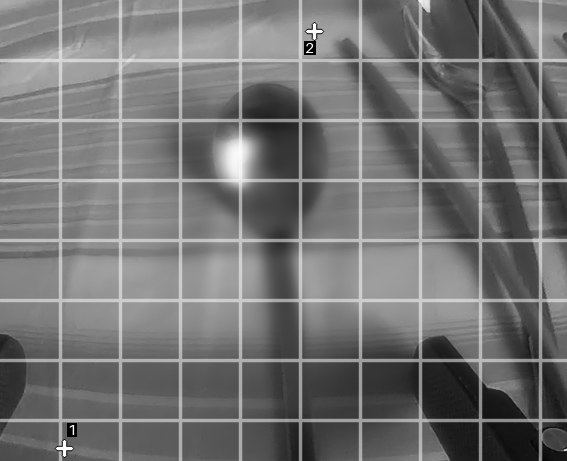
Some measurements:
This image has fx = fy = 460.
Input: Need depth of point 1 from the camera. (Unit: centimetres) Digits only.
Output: 11.0
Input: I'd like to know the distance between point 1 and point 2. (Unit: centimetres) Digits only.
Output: 17.9
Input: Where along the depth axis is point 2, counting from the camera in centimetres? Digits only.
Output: 18.2
